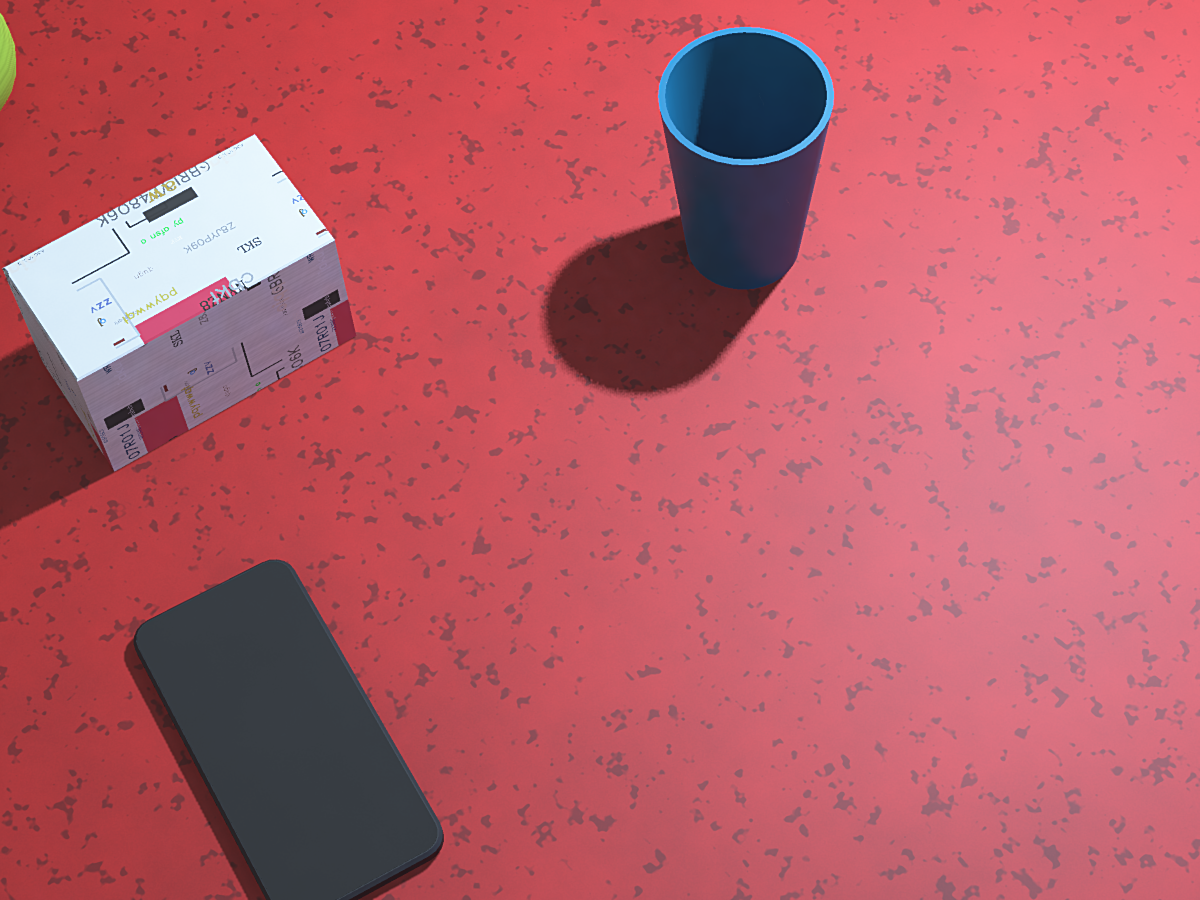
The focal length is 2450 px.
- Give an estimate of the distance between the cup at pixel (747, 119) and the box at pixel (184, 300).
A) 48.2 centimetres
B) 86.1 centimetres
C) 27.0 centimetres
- C
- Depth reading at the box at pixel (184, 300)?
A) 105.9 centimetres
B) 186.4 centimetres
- A
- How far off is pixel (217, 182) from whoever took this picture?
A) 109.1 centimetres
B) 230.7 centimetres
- A
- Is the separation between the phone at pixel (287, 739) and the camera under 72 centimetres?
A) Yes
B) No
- B
